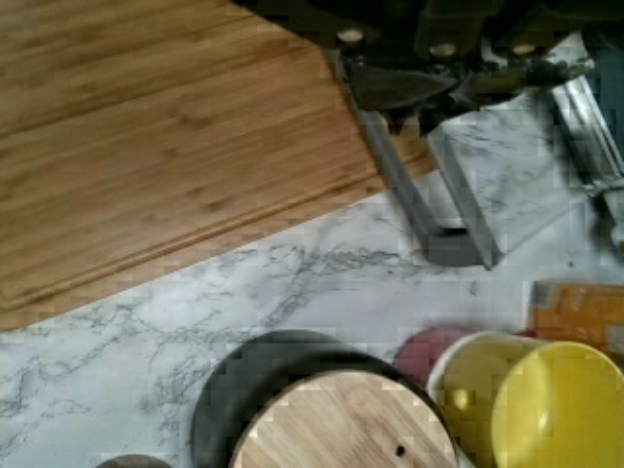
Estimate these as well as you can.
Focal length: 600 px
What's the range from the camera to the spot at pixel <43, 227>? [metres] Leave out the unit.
0.445
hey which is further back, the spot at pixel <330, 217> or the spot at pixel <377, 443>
spot at pixel <330, 217>
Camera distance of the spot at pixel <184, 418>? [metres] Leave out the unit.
0.478
